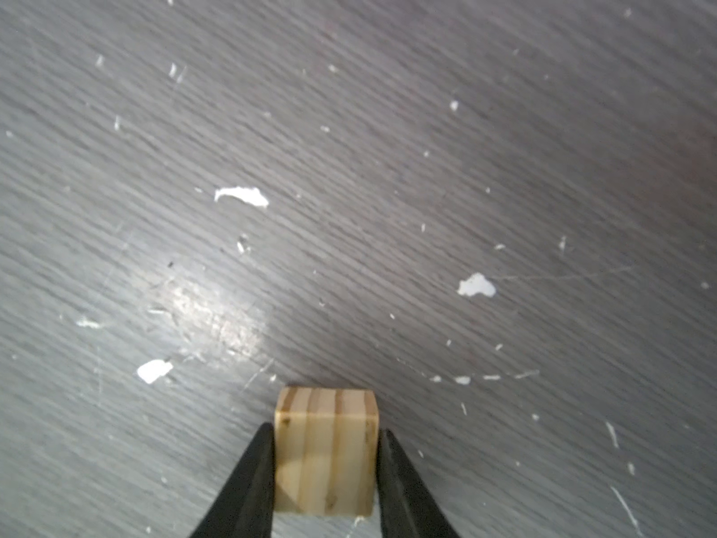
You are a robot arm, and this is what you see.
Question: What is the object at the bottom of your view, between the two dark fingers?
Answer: It is a small light-brown block with a striped, wood-like look.

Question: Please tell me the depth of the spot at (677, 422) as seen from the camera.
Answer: About 4.0 in.

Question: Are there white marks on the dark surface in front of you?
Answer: Yes, there are several.

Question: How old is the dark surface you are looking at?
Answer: I can't tell its age from this photo.

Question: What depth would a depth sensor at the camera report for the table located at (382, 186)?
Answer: About 3.4 in.

